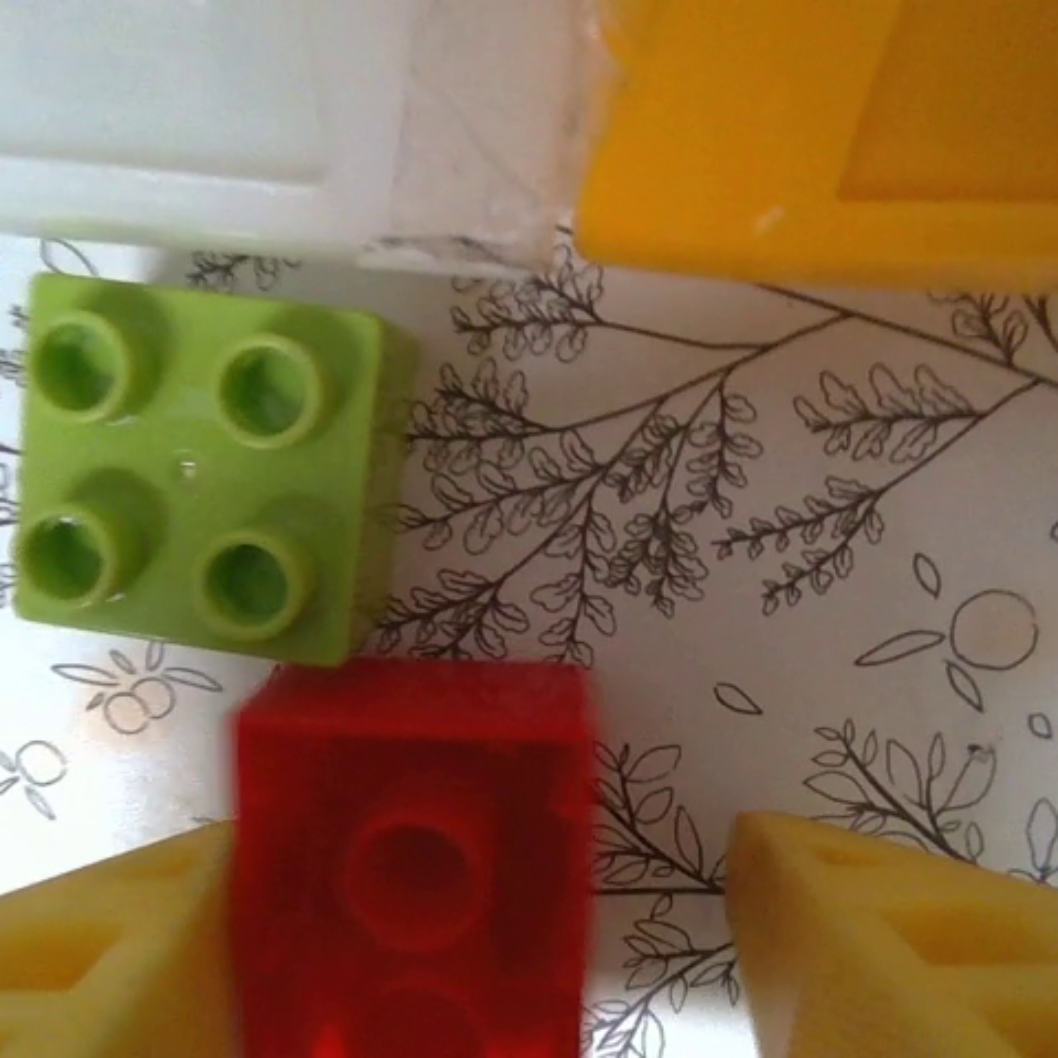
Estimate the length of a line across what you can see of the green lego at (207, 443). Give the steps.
Physical size ≈ 3.1 cm
Endpoints: (180, 643), (228, 294)
Apparent size = √((228 − 180)² + (643 − 294)²) = 352 px
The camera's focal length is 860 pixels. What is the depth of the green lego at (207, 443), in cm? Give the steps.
Distance = focal length × physical size ÷ apparent size = 860 × 3.1 ÷ 352 = 7.6 cm
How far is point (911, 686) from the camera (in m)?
0.092
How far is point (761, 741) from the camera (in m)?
0.094
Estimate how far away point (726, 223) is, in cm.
5.4
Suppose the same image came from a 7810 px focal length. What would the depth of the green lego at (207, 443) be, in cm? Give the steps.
Distance = focal length × physical size ÷ apparent size = 7810 × 3.1 ÷ 352 = 68.8 cm
